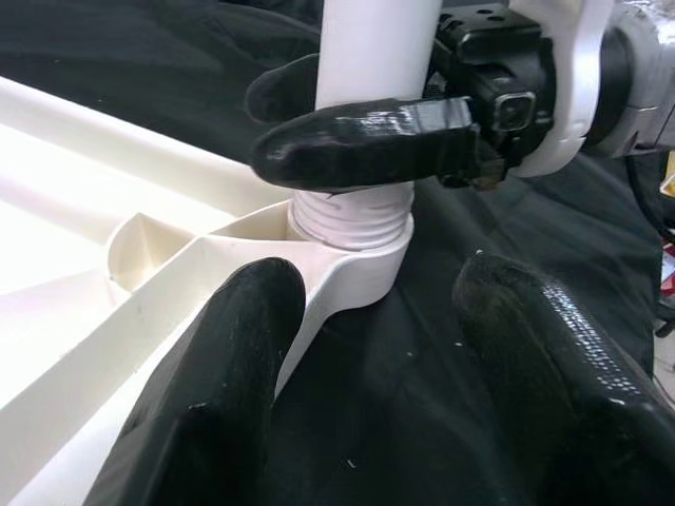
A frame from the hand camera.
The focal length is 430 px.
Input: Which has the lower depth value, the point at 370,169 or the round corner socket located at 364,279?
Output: The point at 370,169, it seems.
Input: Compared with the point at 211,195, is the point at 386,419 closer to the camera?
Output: Yes.
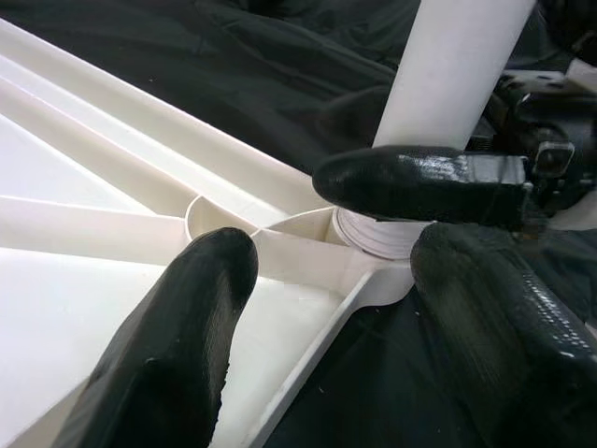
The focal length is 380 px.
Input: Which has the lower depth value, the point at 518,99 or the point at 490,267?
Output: The point at 490,267, it seems.
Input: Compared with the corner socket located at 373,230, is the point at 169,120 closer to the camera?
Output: No.
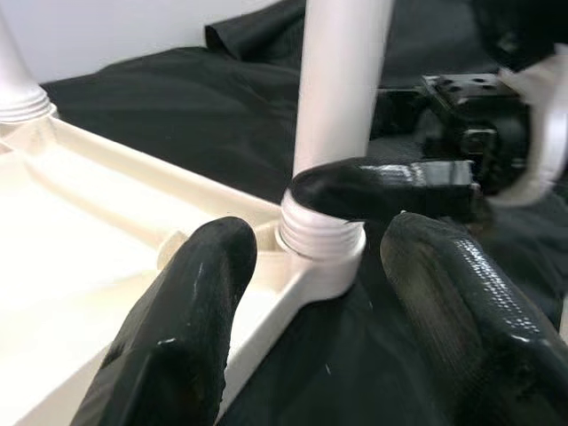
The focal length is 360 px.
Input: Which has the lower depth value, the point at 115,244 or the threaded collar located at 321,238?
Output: The threaded collar located at 321,238, it seems.
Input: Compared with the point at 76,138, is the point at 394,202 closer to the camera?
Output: Yes.
